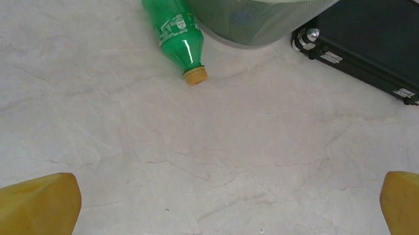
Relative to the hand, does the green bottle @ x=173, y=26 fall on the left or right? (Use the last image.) Left.
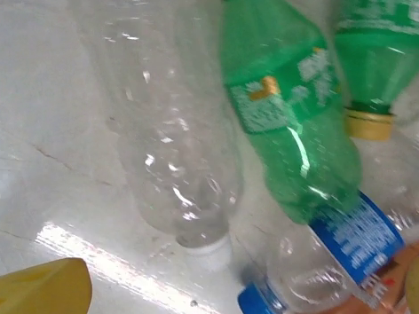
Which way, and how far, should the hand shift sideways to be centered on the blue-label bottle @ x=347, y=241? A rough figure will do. Right: 6 centimeters.
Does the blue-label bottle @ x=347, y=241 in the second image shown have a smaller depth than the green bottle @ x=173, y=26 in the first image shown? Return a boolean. True
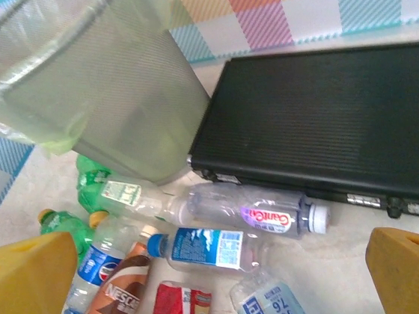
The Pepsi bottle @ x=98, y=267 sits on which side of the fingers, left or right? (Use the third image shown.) Left.
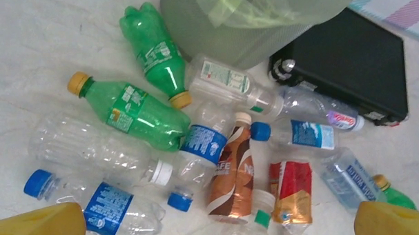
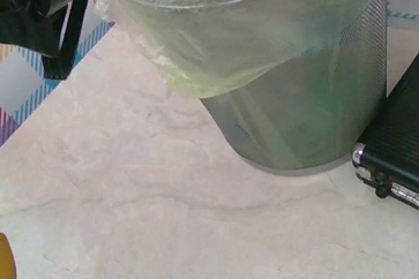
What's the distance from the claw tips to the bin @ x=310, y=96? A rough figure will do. Approx. 34 centimeters.
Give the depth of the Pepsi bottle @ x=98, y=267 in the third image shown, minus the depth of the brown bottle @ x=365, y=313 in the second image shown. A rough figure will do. 17 centimeters.
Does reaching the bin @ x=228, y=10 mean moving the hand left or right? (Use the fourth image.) Right.
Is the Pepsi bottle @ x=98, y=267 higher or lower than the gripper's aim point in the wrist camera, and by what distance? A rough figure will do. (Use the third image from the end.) Down: 27 centimeters.
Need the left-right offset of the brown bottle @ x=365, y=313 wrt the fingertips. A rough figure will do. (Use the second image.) Right: 8 centimeters.
